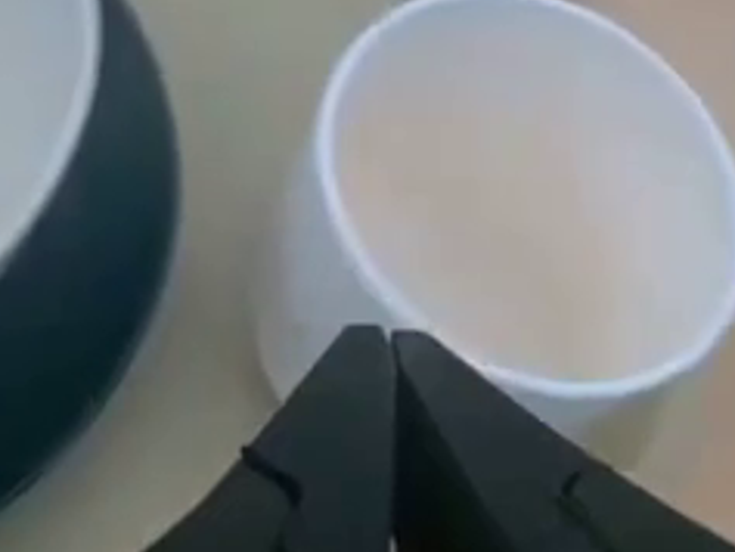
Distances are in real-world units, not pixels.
Q1. What distance is there between the point at (44,131) and the point at (494,280)?
A1. 12.8 cm

Q2. please estimate depth for the point at (302,410)
A2. 8.6 cm

Q3. Does the point at (367,534) fall at a range of less than 3.3 cm from the camera? (yes/no)
A3. no

Q4. Judging from the image, how far is the point at (128,376) from the point at (367,534)?
A4. 19.0 cm

Q5. Quick one: the point at (116,429) or the point at (162,63), which is farther out from the camera?
A5. the point at (162,63)

